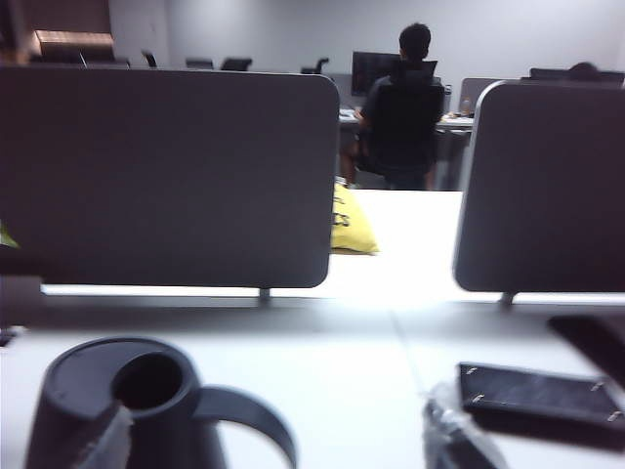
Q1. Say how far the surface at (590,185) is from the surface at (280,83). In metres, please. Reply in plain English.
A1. The real-world distance between the surface at (590,185) and the surface at (280,83) is approximately 0.477 metres.

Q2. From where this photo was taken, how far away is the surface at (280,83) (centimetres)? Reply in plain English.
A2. The surface at (280,83) sits 59.7 centimetres from the camera.

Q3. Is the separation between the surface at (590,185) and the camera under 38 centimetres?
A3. no

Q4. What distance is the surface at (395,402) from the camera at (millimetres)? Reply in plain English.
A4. In this image, the depth of the surface at (395,402) is roughly 511 millimetres.

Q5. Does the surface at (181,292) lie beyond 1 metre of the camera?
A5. no

